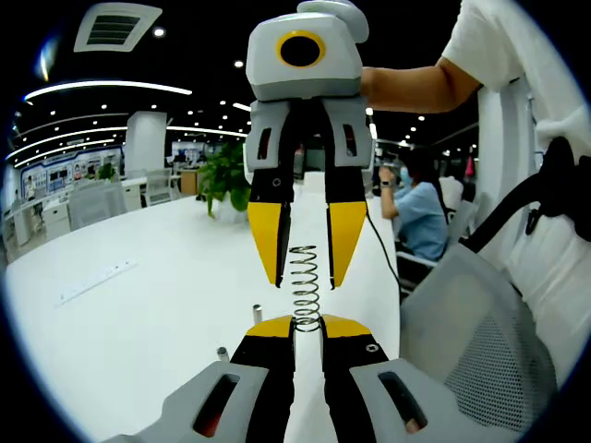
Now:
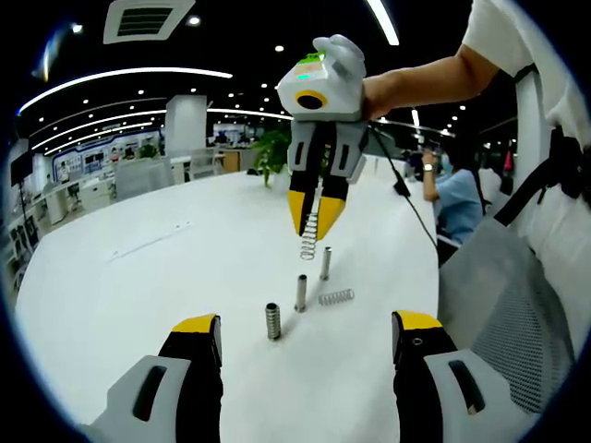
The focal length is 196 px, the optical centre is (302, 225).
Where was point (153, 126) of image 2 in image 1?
[115, 143]
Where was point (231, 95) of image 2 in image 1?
[190, 112]
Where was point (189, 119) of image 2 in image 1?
[149, 137]
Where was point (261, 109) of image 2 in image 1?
[220, 127]
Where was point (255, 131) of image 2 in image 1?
[214, 150]
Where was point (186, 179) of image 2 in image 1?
[143, 202]
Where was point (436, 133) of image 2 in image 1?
[394, 145]
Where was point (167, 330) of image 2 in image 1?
[108, 390]
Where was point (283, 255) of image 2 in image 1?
[216, 305]
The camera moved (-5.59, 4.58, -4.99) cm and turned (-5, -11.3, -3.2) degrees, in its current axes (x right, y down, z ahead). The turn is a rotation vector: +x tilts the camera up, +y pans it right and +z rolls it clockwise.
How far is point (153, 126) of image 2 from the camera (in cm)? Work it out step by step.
Match in image 1: (115, 143)
Lens distortion: too large to triangulate
Estimated depth ≈ 428.4 cm
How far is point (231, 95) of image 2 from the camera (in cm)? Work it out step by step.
Match in image 1: (190, 112)
Lens distortion: too large to triangulate
Estimated depth ≈ 466.2 cm
